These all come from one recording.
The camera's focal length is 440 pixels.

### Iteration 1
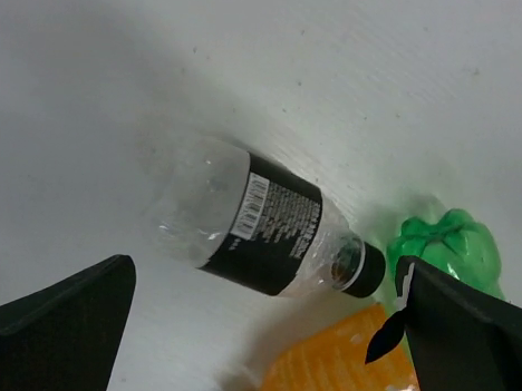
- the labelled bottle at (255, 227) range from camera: 195 mm
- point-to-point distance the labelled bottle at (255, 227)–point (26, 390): 118 mm
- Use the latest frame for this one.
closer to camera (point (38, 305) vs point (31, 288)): point (38, 305)

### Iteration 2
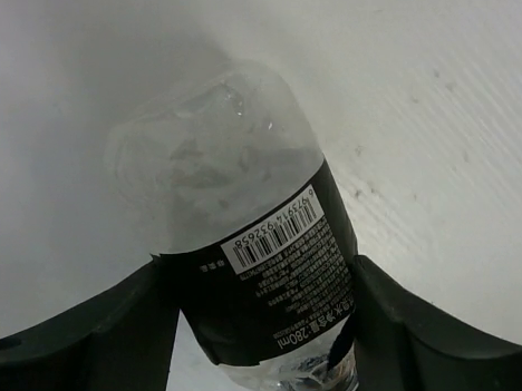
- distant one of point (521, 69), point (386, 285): point (521, 69)
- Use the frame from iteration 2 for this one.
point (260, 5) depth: 173 mm
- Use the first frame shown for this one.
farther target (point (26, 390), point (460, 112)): point (460, 112)
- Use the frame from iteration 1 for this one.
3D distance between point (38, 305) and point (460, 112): 255 mm
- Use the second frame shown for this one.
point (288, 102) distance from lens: 174 mm
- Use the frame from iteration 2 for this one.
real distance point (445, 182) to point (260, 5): 108 mm
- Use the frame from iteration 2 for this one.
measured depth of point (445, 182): 189 mm
